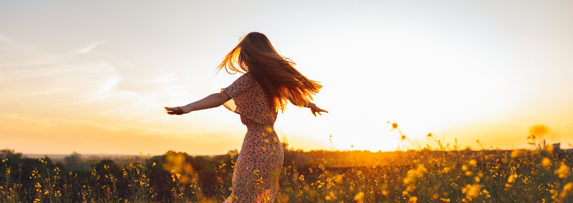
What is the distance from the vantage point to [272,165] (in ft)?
11.0

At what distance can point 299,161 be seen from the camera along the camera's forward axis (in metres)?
9.70

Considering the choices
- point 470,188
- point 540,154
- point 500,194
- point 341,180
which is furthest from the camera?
point 540,154

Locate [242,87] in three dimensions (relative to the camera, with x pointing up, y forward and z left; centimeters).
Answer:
(11, 321, 36)

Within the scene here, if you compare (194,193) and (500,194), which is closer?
(500,194)

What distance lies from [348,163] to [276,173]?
8.16ft

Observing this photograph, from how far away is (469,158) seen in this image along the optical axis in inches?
214

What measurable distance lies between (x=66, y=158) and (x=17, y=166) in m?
1.07

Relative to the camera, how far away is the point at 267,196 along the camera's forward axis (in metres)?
3.35

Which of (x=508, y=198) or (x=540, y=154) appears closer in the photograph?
(x=508, y=198)

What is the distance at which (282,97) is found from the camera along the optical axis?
11.4ft

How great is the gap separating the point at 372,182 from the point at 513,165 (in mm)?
2132

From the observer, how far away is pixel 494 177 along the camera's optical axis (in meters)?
4.16

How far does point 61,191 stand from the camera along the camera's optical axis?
25.8 feet

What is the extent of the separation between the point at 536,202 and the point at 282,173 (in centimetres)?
337

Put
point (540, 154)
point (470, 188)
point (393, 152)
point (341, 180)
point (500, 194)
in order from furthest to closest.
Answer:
point (393, 152) → point (540, 154) → point (500, 194) → point (341, 180) → point (470, 188)

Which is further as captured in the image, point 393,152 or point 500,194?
point 393,152

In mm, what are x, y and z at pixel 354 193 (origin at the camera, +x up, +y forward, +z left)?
(-740, 3109, -548)

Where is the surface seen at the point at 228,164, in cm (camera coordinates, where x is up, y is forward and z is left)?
(-129, 796, 119)

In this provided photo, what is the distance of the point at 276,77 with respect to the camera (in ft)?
11.0

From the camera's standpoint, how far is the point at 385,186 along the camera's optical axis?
270 cm

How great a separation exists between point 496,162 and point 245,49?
456 cm

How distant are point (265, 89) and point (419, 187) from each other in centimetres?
177
